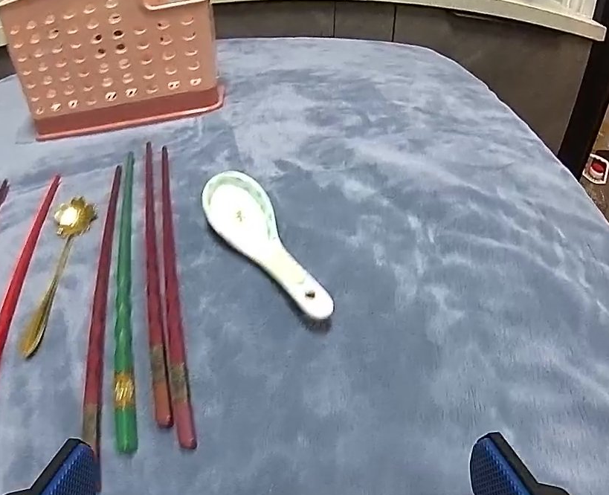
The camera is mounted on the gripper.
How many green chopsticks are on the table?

There is one green chopstick.

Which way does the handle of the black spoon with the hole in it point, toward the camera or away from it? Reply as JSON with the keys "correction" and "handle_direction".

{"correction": "The spoon with the hole in its handle is white, not black.", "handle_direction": "toward the camera"}

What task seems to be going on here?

It looks like chopsticks and spoons are being sorted or tidied up, perhaps into the basket.

the depth at the pink utensil basket at (111, 44)? Measure in cm.

33.2 cm, roughly.

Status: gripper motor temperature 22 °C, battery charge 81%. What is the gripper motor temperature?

The gripper motor temperature is 22 °C.

distance from camera to pixel (323, 57)? Measure in cm.

It's roughly 50.0 cm from the lens.

Guess how far the blue-covered table at (431, 275) is from the lens. Measure in cm.

Somewhere near 24.1 cm.

